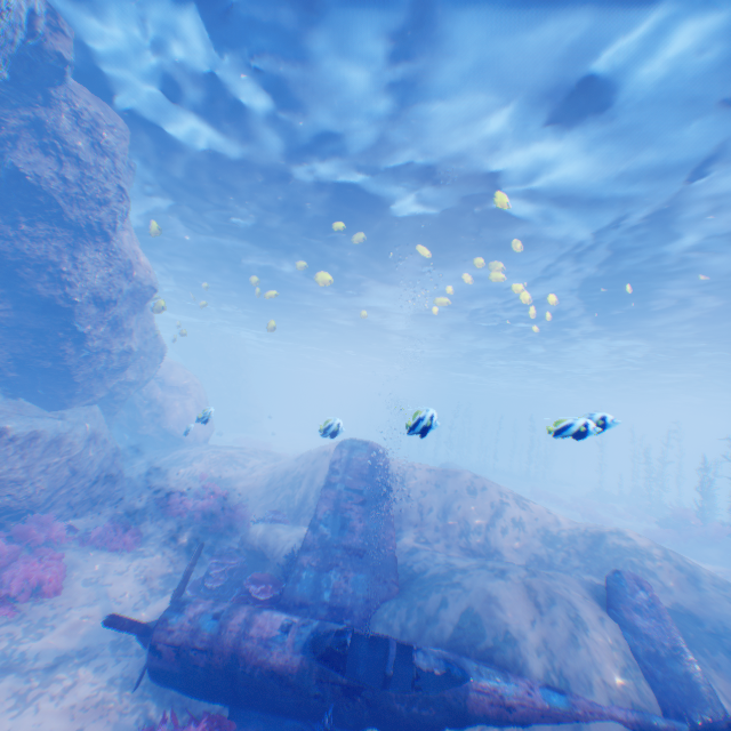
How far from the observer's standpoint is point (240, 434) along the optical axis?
4469 centimetres

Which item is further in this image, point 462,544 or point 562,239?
point 562,239

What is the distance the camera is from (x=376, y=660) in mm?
6496

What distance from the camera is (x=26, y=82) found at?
8734 millimetres

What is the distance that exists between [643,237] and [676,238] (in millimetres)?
1053

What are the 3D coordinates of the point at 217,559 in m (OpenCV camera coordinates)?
(-3.96, 5.18, 9.78)

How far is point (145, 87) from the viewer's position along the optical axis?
10.0 metres

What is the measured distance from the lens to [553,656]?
602cm

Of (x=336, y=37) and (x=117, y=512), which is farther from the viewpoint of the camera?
(x=117, y=512)

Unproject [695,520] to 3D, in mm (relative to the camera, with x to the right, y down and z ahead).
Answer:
(19313, 9071, 21422)

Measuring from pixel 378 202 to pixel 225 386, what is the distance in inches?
1639

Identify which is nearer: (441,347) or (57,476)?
(57,476)

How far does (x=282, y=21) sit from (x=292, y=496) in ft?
44.7

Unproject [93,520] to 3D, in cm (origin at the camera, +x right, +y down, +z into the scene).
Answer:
(-917, 521, 1230)

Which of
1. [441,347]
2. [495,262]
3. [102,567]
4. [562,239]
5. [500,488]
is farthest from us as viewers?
[441,347]

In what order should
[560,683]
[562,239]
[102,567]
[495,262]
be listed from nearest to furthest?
[560,683]
[102,567]
[562,239]
[495,262]

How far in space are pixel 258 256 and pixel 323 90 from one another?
12647mm

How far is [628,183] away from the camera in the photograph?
428 inches

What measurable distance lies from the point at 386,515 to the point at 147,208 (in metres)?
17.2

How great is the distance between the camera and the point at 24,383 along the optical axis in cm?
1223

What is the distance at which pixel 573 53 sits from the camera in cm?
748

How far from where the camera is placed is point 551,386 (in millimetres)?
54094

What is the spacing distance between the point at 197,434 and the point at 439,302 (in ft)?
53.9
